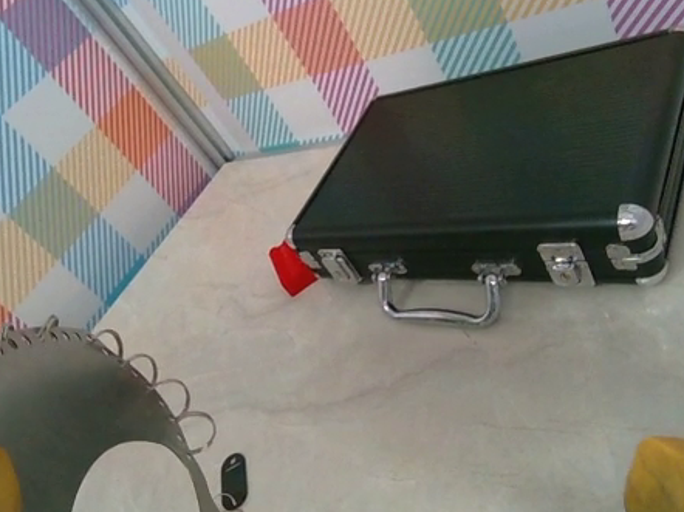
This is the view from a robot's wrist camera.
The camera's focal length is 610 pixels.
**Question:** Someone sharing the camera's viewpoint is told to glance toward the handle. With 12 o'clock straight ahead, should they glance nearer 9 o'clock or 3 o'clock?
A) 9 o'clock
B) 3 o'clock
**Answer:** B

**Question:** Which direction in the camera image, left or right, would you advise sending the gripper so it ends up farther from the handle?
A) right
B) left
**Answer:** B

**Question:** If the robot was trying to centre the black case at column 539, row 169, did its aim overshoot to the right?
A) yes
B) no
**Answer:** B

